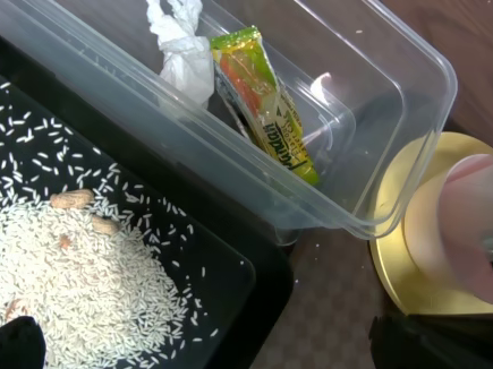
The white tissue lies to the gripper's left.
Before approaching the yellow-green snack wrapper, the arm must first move 3.6 centimetres right and 3.0 centimetres up.
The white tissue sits 25.1 centimetres from the camera.
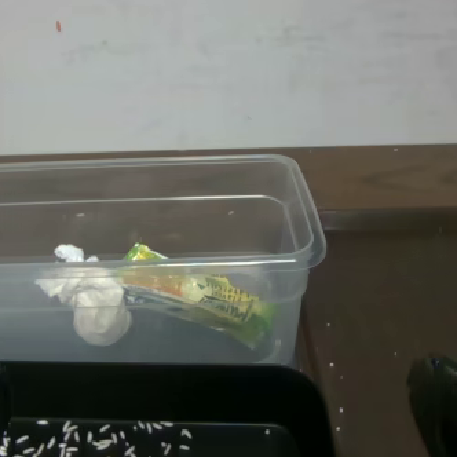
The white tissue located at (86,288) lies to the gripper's left.
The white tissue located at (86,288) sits 23.9 centimetres from the camera.
